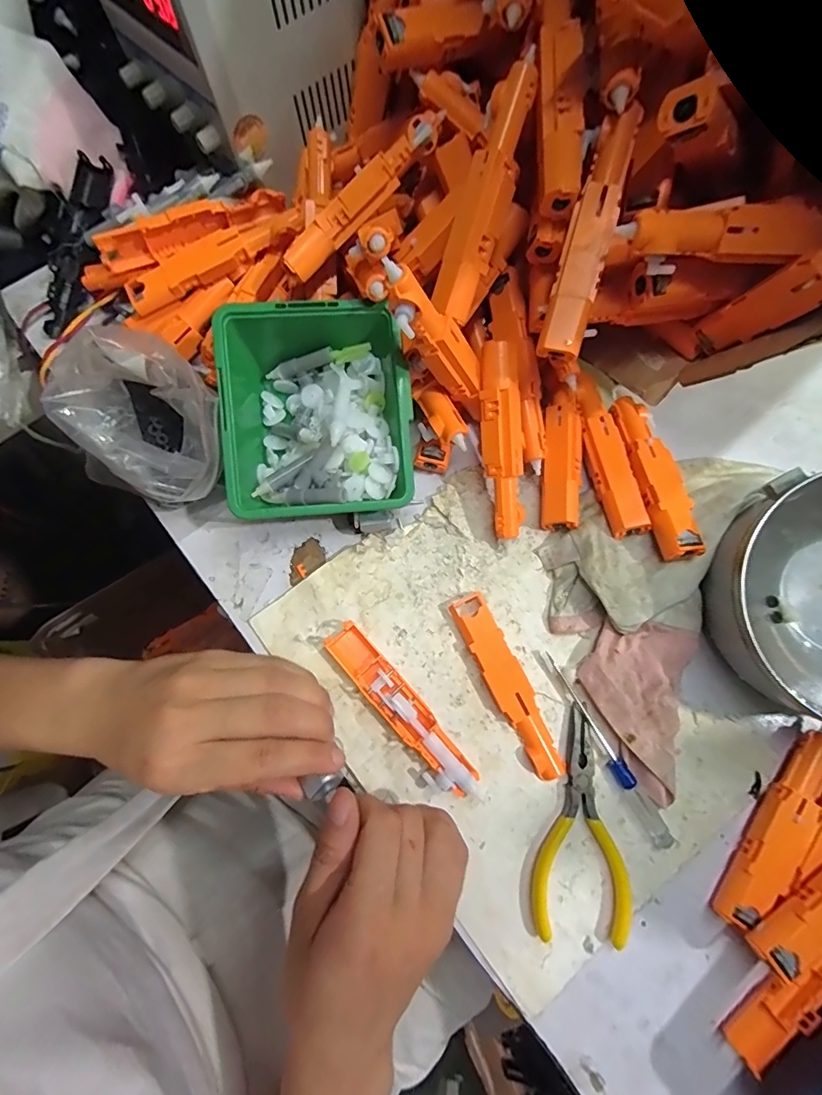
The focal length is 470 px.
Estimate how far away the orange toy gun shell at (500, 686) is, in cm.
29.6
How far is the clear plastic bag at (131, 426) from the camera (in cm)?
29.1
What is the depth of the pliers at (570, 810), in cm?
28.2
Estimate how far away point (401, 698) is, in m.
0.28
